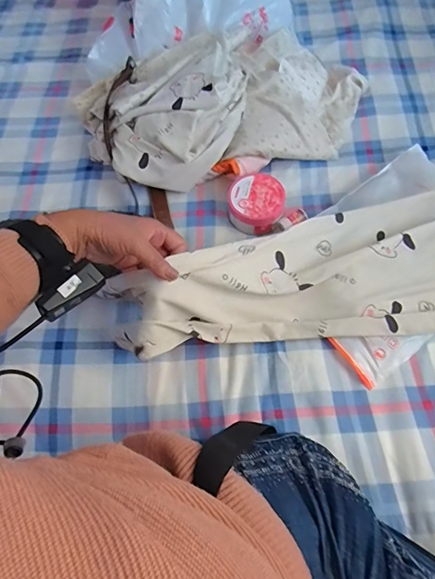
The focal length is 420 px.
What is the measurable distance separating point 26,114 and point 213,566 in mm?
835

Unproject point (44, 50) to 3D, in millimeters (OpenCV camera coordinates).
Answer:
(-374, -519, 902)

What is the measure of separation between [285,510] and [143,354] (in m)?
0.240

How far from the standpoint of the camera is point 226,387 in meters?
0.559

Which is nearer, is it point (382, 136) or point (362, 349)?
point (362, 349)

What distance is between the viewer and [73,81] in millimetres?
847

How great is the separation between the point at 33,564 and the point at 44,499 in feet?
0.094

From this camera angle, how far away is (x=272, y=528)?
31.3 cm

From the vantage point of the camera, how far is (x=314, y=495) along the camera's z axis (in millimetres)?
373

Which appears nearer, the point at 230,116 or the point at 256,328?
the point at 256,328

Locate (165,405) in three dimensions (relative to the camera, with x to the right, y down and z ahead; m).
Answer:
(-0.067, 0.151, 0.544)

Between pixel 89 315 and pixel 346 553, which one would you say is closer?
pixel 346 553

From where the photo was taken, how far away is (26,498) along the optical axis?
6.57 inches

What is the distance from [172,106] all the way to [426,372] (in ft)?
1.792

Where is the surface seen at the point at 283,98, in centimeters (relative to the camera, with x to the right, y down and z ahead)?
(11.0, -32.0, 69.8)

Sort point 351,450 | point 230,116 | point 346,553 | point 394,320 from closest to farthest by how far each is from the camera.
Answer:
point 346,553 < point 351,450 < point 394,320 < point 230,116

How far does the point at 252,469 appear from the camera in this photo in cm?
37.6

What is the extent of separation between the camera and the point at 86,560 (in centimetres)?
15.7

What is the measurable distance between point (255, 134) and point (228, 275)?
29.2 centimetres

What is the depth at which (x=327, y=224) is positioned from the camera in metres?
0.612

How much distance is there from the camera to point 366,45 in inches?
33.97

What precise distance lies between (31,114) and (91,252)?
47.8 cm

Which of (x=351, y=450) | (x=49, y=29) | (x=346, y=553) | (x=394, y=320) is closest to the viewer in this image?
(x=346, y=553)
